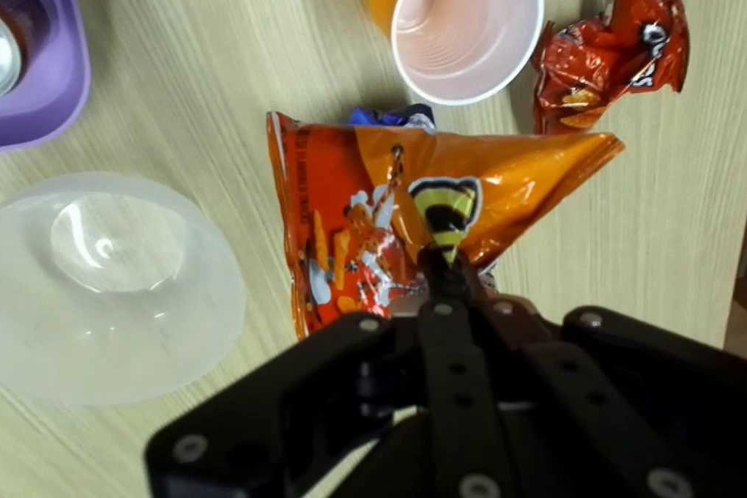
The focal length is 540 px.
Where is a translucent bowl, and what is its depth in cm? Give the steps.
Position in the image: (99, 352)
Endpoints: (46, 181), (130, 403)
Apparent span = sqrt((130 - 46)**2 + (403 - 181)**2) = 237 px
Real span ~ 19.0 cm
Distance from the camera = focal length * real span / apparent span = 540 * 19.0 / 237 = 43.3 cm
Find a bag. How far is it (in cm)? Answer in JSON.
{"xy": [341, 212], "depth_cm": 17.6}
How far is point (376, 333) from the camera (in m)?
0.12
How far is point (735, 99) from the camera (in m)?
0.52
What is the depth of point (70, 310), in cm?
44.5
